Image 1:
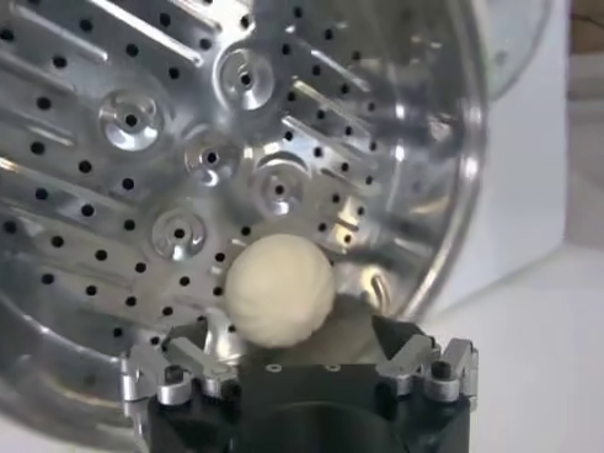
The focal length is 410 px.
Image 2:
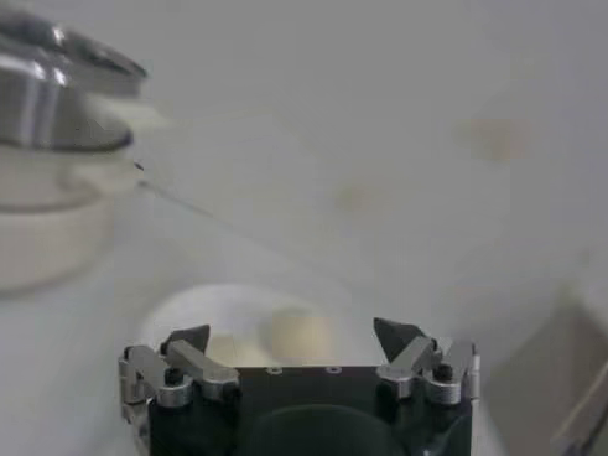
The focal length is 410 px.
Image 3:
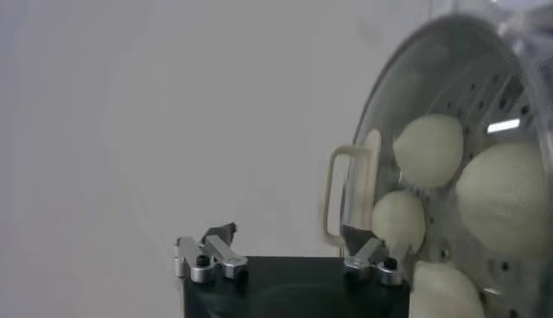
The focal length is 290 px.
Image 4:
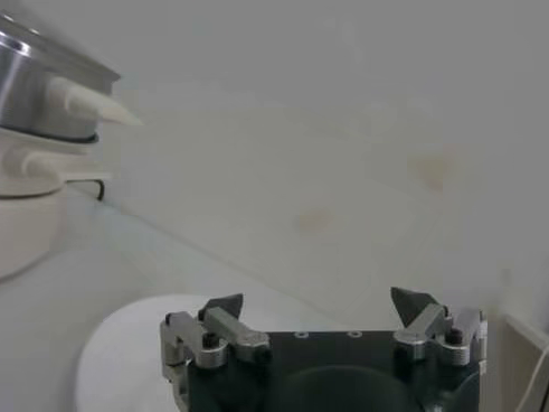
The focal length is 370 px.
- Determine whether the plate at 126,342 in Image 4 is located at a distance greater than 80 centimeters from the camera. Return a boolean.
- False
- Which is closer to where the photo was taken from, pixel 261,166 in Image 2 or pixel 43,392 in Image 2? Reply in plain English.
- For pixel 261,166 in Image 2 versus pixel 43,392 in Image 2, closer to the camera is pixel 43,392 in Image 2.
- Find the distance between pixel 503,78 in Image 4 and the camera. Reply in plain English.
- The distance from the camera to pixel 503,78 in Image 4 is 62.1 centimeters.
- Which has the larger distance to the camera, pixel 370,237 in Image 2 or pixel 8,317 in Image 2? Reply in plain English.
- Of pixel 370,237 in Image 2 and pixel 8,317 in Image 2, the camera is farther from pixel 370,237 in Image 2.
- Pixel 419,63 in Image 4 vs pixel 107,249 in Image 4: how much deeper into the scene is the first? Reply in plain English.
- With pixel 107,249 in Image 4 set to zero depth, pixel 419,63 in Image 4 sits at 10.6 centimeters.
